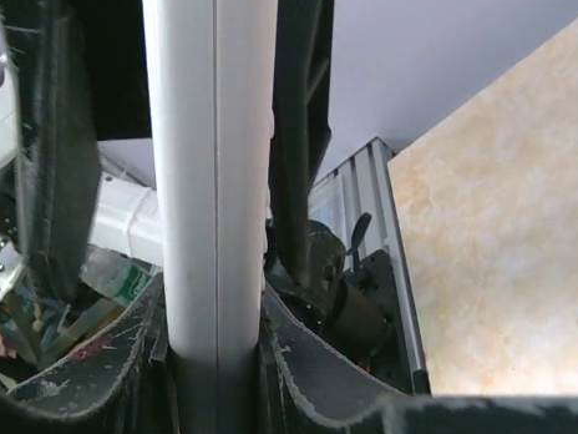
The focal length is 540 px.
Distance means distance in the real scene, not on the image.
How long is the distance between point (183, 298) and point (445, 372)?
389 millimetres

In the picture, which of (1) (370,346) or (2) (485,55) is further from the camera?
(2) (485,55)

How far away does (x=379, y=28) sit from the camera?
0.635 meters

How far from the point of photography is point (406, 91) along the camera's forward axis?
2.255ft

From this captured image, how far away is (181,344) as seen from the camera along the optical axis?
9.6cm

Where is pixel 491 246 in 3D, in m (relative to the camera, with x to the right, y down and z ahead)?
(0.169, 0.025, 0.477)

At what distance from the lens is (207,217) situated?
0.084 m

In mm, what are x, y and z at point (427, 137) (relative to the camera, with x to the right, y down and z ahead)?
(159, -92, 645)

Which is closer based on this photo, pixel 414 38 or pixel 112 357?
pixel 112 357

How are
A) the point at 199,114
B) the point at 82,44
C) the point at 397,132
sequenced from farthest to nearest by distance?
the point at 397,132 → the point at 82,44 → the point at 199,114

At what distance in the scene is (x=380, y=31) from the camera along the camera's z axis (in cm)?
63.8

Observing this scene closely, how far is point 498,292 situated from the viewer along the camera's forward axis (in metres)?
0.443

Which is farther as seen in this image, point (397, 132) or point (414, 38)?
point (397, 132)

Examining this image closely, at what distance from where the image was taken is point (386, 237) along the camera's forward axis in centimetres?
59.2

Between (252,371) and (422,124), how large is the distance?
67.1 centimetres

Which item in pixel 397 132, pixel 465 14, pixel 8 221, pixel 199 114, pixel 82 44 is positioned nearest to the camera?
pixel 199 114

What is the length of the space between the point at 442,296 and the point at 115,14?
412 millimetres

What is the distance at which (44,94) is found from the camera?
11.7cm

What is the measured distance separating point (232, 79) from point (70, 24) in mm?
69

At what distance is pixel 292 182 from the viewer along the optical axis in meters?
0.149

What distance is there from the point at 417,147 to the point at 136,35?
1.781 ft

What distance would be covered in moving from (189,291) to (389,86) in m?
0.634

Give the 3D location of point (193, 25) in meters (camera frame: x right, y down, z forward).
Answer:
(-0.012, -0.025, 0.069)
